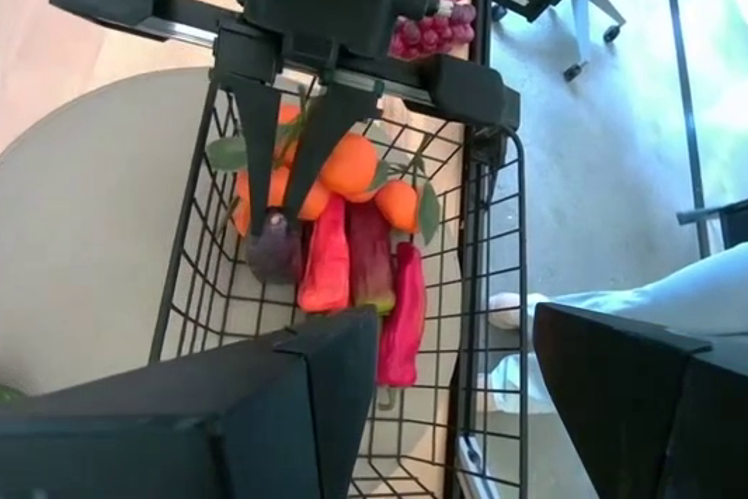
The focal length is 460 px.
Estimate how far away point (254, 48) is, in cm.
19.6
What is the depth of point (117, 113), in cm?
35.2
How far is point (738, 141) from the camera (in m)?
2.612
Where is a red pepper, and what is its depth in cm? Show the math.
Position in the image: (402, 328)
Edge pixels: (394, 385), (414, 246)
Span in the image = sqrt((414 - 394)^2 + (385 - 246)^2) = 140 px
Actual span ≈ 12.2 cm
Depth = focal length * actual span / span in the image = 460 * 12.2 / 140 = 40.1 cm
